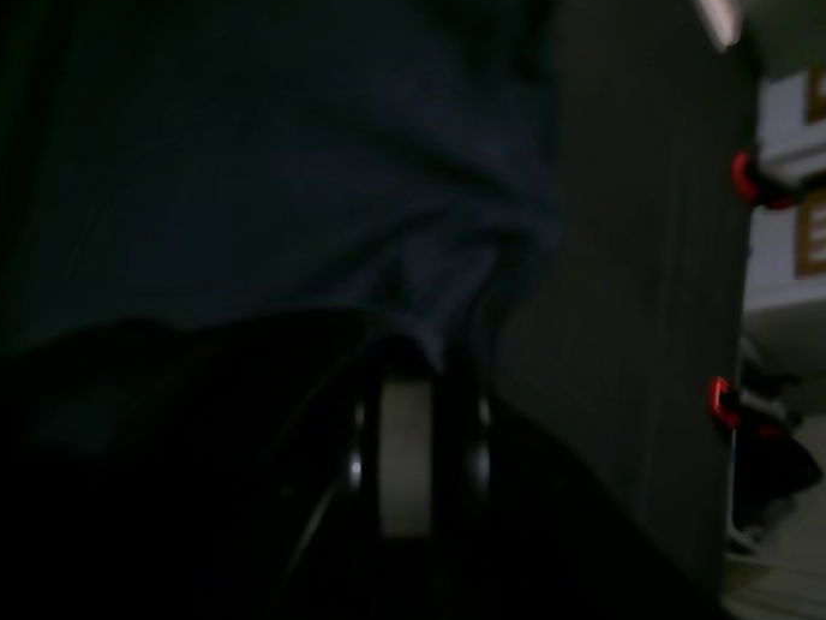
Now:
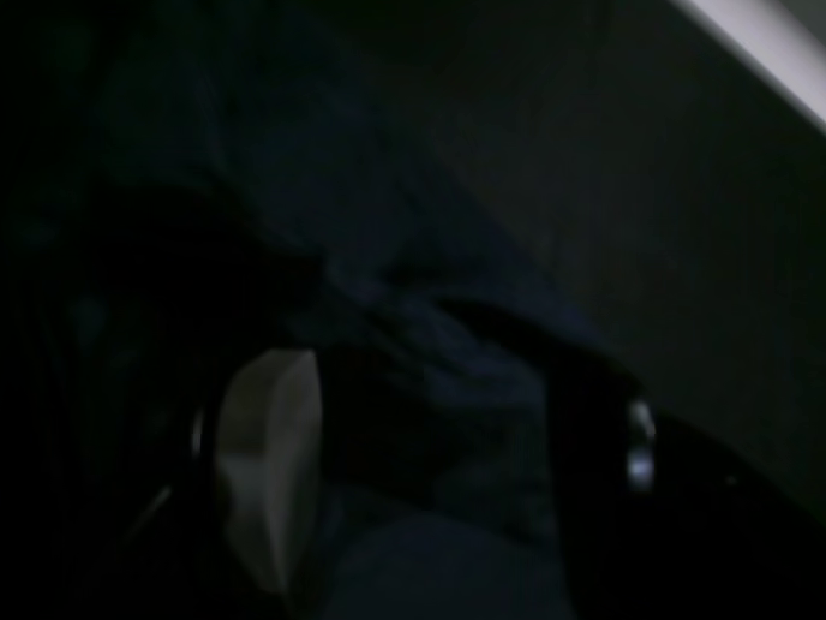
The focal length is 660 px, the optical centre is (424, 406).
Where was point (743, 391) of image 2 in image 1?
[616, 98]
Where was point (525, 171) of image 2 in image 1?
out of view
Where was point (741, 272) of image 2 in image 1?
[621, 20]
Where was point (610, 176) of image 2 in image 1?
out of view
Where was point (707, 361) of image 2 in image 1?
[596, 62]
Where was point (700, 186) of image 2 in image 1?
out of view
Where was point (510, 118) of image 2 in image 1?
out of view
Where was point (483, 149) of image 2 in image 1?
out of view
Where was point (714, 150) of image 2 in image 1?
out of view
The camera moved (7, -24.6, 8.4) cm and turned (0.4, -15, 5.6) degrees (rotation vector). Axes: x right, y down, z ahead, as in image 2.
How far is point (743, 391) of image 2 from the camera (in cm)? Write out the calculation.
In image 1: (616, 98)
Lens distortion: small
Without the rotation = (616, 98) rotated by (-0.4, 15, -5.6) degrees = (786, 40)
Shift in y = 40 − 391 = -351 px
Pixels from centre = 40 − 406 = -366 px
Depth = (focal length × move down − pixels from centre × move ahead) ÷ shift = (660 × (-24.6) − (-366) × 8.4) ÷ (-351) = (-16236 − (-3074.4)) ÷ (-351) = -13161.6 ÷ (-351) = 37.5 cm
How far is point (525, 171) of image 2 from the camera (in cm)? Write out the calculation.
In image 1: out of view, so can't triangulate
Estimated depth ≈ 29.8 cm
